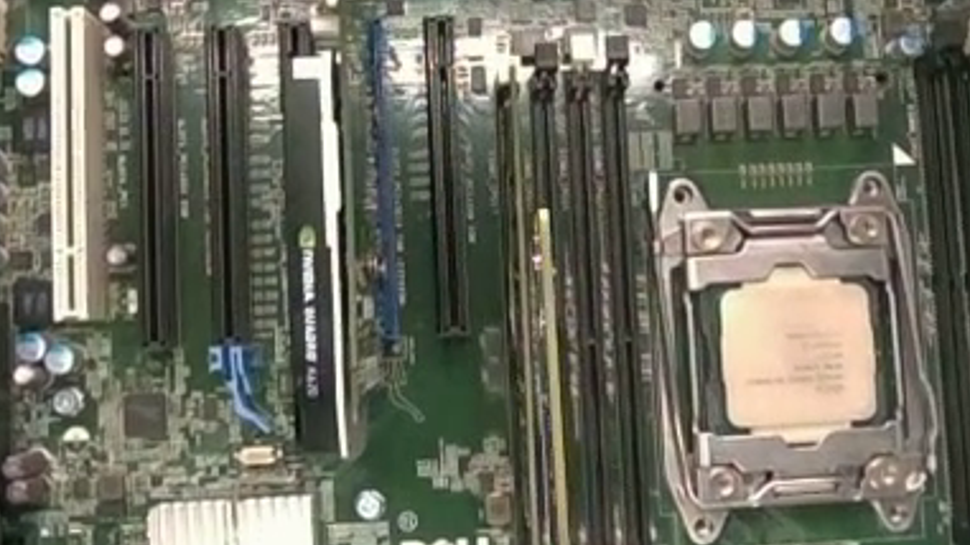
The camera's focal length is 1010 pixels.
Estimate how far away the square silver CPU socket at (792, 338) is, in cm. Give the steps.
Real size ≈ 8.2 cm
Edges: (787, 210), (800, 502)
Size in pixels = √((800 − 787)² + (502 − 210)²) = 292 px
Distance from the camera = focal length × real size ÷ size in pixels = 1010 × 8.2 ÷ 292 = 28.4 cm
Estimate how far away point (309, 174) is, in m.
0.219
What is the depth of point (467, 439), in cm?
28.4
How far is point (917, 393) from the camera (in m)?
0.288
